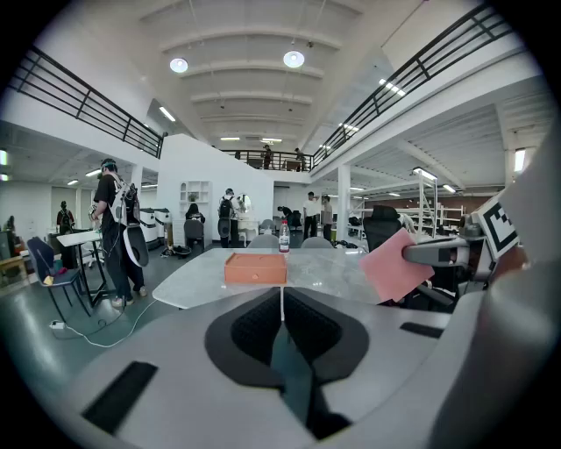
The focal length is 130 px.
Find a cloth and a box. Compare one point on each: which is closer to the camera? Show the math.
Cloth: pixel (395, 263), depth ≈ 18.5 cm
Box: pixel (256, 267), depth ≈ 48.8 cm
Comparison: 18.5 < 48.8
Answer: cloth
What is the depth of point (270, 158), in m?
5.31
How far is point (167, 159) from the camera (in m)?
3.24
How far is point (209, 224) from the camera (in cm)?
358.8
